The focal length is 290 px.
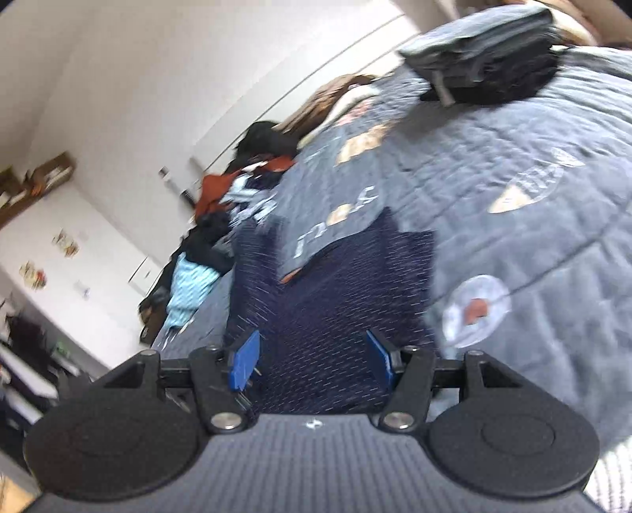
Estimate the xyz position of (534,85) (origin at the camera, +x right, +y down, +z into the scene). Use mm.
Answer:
(404, -328, 341)

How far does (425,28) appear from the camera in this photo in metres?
1.285

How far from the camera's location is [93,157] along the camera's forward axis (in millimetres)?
1880

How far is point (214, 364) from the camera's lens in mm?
82

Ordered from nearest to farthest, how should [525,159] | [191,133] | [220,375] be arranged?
[220,375]
[525,159]
[191,133]

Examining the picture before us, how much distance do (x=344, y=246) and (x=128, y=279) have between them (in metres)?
2.356

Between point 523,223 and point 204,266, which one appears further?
point 204,266

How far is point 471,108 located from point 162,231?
245.0 cm

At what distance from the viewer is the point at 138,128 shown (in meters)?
1.773

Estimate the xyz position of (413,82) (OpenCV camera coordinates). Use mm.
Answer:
(407, -738, 968)

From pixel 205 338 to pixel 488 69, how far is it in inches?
32.39

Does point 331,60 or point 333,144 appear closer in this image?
point 333,144

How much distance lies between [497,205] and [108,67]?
2.547 m

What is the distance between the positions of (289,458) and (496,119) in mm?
548

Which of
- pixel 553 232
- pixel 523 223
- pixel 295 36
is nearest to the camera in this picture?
pixel 553 232

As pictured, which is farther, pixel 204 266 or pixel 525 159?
pixel 204 266

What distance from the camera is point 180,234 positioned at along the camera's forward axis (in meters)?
2.305

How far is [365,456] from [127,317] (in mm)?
2444

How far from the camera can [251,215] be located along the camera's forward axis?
41.27 inches

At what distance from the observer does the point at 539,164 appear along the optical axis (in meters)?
0.264

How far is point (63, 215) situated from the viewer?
181.1cm

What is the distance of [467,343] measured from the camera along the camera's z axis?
21.9cm

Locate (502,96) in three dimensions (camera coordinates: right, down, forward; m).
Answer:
(0.349, -0.312, 0.391)
